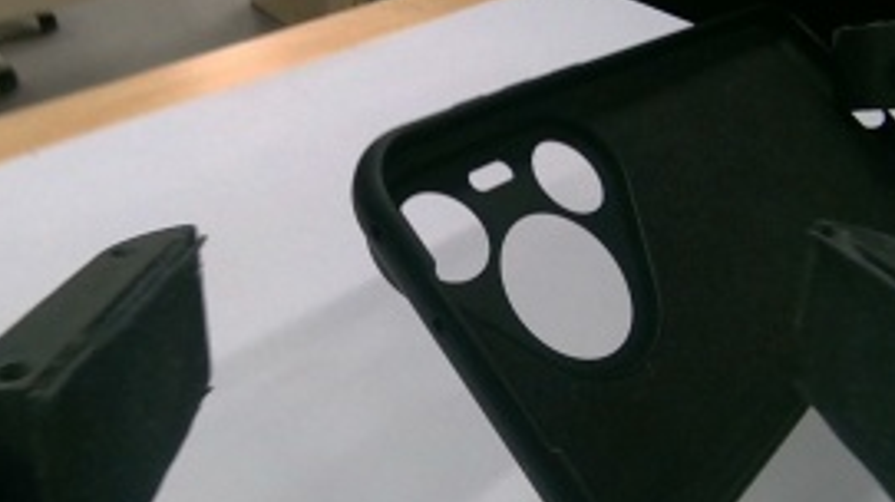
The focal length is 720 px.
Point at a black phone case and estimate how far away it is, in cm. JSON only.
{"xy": [724, 146], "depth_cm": 17.1}
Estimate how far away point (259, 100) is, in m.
0.417
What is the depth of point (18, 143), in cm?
42.6
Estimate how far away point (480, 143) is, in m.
0.133
